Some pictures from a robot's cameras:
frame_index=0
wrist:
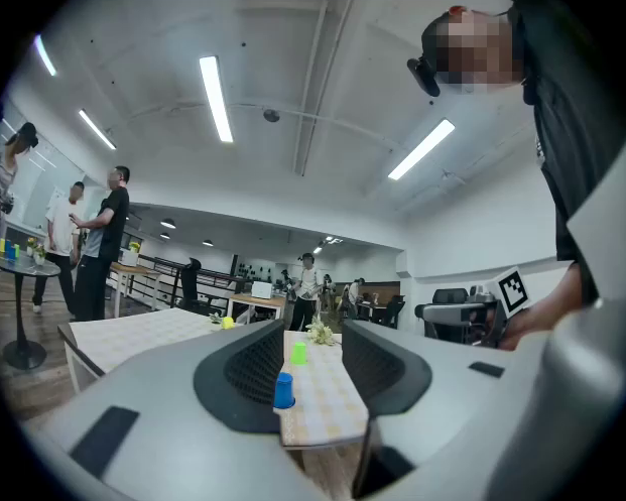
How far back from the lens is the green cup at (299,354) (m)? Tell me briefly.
Around 0.55 m.
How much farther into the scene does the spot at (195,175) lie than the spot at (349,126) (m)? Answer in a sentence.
It's 1.08 m deeper.
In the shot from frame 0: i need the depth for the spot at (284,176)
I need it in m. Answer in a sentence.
It's about 3.20 m away.
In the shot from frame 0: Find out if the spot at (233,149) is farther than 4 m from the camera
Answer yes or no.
no
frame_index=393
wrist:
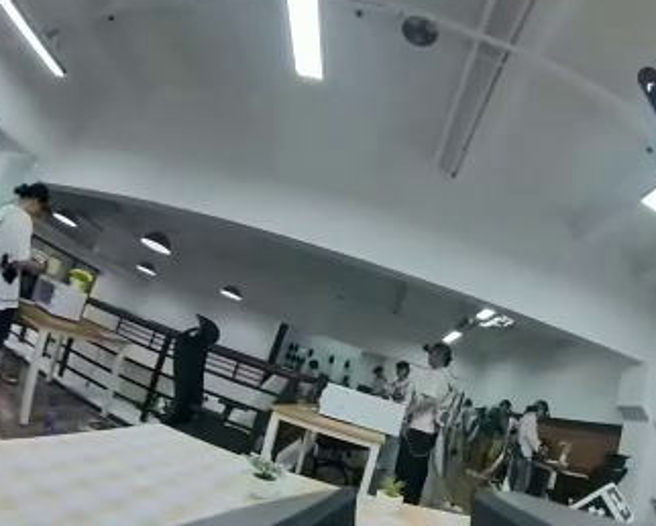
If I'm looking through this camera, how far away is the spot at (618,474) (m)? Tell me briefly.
About 1.65 m from the camera.
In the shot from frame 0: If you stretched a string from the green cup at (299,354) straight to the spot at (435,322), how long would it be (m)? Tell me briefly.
Approximately 0.54 m.
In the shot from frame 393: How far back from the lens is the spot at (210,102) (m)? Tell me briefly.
Depth: 3.93 m.
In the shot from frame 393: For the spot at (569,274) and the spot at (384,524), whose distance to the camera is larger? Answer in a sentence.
The spot at (569,274) is more distant.
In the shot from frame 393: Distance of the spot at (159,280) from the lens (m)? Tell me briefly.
About 6.13 m from the camera.
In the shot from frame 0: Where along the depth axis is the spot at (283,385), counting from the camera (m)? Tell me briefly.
About 0.30 m.
